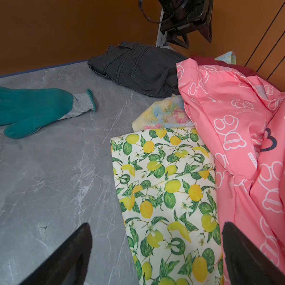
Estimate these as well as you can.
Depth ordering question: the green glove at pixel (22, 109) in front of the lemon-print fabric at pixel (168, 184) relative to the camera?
no
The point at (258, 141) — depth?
approx. 24cm
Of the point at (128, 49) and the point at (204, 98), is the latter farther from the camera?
no
